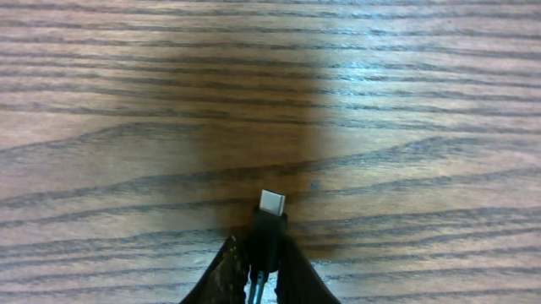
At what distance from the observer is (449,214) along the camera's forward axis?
95 mm

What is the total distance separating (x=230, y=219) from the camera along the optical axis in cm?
9.8

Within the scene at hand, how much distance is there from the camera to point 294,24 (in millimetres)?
85

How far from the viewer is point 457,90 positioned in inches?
3.43

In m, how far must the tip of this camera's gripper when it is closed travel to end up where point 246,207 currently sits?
0.017

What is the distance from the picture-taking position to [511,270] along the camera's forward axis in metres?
0.097

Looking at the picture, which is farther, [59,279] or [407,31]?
[59,279]

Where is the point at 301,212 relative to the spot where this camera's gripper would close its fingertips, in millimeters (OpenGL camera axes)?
(12, 13, -2)

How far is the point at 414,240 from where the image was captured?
9.7 centimetres

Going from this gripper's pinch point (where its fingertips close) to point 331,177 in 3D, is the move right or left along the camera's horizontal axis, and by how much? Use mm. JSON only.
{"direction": "right", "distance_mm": 22}

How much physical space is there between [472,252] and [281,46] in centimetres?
9.8

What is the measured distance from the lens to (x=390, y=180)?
9.3 cm

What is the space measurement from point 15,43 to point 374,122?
0.121 metres

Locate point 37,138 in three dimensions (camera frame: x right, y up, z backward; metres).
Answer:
(-0.081, 0.004, -0.095)

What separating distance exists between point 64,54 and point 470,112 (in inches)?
5.28

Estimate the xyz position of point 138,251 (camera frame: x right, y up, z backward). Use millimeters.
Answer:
(-48, -37, -102)

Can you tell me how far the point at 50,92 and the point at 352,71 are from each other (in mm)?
101

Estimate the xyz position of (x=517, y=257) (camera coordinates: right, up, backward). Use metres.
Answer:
(0.088, -0.038, -0.097)

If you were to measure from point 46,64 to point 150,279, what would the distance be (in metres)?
0.084

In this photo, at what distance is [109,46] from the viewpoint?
0.291ft

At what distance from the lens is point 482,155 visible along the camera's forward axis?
0.091m

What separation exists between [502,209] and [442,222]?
2.0cm
